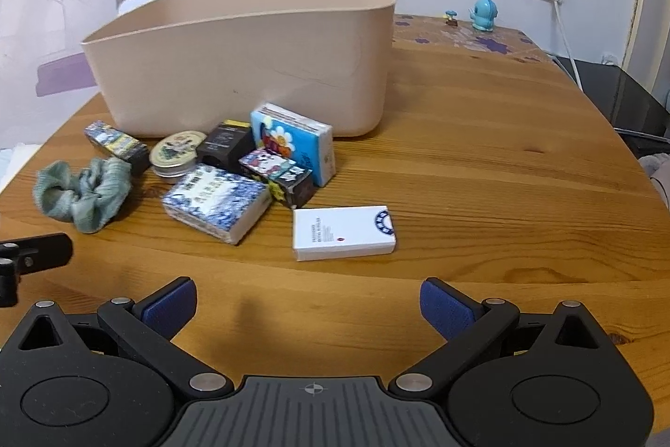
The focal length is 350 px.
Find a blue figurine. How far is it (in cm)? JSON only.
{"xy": [483, 14], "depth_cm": 53.4}
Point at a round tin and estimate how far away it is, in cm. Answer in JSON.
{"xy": [175, 154], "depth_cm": 27.0}
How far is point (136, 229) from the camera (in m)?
0.24
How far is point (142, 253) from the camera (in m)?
0.22
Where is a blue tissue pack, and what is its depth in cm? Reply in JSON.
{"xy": [292, 140], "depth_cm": 24.2}
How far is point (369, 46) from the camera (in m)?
0.24
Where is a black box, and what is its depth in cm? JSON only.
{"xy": [224, 143], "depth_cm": 25.7}
